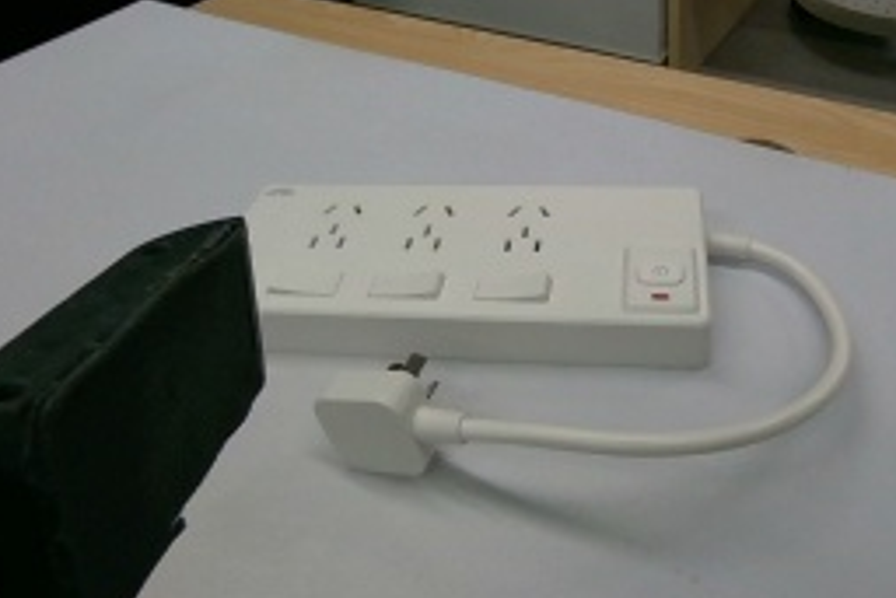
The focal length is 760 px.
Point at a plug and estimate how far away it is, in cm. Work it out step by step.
Location: (372, 403)
Edges: (359, 372), (422, 473)
Apparent span = sqrt((422 - 359)**2 + (473 - 372)**2) = 119 px
Physical span ~ 4.0 cm
Depth = focal length * physical span / apparent span = 760 * 4.0 / 119 = 25.5 cm
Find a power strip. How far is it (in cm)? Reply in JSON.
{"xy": [551, 274], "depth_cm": 30.8}
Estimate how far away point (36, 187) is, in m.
0.440
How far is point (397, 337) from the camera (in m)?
0.304
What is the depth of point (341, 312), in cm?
30.2
